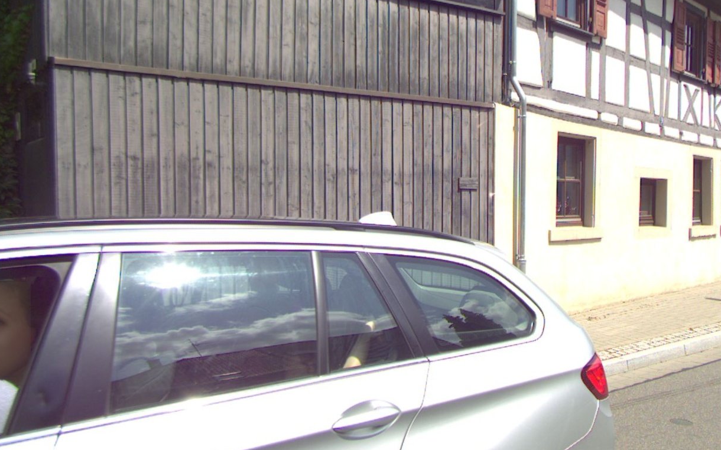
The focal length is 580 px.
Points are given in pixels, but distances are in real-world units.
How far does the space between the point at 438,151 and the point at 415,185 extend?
0.44 meters

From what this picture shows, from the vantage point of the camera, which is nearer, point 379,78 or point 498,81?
point 379,78

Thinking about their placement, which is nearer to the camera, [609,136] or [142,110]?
[142,110]

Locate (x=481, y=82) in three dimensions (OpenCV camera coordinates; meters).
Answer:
(1.41, -1.60, 6.69)

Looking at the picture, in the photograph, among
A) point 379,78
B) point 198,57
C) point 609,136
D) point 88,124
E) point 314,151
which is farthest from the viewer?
point 609,136

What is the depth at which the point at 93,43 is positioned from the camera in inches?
192

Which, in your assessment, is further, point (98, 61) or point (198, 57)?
point (198, 57)

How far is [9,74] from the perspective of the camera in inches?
231

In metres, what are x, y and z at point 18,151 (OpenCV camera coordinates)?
(-3.45, -0.72, 6.07)

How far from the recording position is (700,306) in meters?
7.96

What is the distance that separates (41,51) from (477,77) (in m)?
4.37

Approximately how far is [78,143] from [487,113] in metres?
4.16

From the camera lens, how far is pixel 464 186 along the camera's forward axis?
6.50 meters

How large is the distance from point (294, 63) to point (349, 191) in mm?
1302

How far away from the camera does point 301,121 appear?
5571mm

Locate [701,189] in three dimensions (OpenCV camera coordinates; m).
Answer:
(6.49, -0.65, 10.69)

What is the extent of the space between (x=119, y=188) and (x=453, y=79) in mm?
3618

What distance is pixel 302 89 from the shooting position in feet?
18.2

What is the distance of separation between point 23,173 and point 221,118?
7.64 ft

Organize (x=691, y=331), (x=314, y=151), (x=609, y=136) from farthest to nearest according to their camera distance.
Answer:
(x=609, y=136) > (x=691, y=331) > (x=314, y=151)

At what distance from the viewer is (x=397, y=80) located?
6.17 metres

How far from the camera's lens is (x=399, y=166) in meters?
6.07

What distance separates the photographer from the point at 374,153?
5937mm
